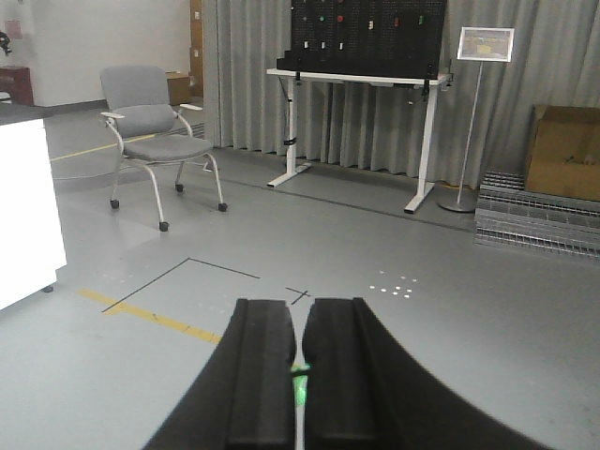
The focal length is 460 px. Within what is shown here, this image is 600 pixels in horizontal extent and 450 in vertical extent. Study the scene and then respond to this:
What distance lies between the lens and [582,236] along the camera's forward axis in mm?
2554

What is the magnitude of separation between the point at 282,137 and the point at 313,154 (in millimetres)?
335

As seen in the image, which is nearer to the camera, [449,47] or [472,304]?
[472,304]

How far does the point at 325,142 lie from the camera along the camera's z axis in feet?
12.757

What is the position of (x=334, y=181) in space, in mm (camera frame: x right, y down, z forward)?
(271, -224, 3591)

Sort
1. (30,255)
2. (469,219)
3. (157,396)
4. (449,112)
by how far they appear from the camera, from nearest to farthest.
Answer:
(157,396) < (30,255) < (469,219) < (449,112)

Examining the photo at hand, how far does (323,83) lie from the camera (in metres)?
3.740

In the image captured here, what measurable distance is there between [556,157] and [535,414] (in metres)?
1.743

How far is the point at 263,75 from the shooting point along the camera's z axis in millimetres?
4009

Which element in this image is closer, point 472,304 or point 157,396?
point 157,396

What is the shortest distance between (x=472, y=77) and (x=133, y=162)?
233.1 centimetres

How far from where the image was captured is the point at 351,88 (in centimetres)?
364.2

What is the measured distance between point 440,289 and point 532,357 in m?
0.504

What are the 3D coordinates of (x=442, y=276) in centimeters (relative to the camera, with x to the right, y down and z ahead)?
(69.3, 31.9, 224.4)

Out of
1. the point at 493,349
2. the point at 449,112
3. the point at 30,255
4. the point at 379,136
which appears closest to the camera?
the point at 493,349

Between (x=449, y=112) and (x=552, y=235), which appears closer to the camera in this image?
(x=552, y=235)

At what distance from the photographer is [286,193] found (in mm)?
3296

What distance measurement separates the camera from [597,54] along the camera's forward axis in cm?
298.6

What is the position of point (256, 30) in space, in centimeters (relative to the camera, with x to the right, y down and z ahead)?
(-36.1, -151.6, 391.8)

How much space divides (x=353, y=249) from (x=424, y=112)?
1.487 metres

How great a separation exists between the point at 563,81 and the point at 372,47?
1.351 metres

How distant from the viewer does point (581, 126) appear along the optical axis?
260.9 centimetres

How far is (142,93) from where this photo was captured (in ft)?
9.407
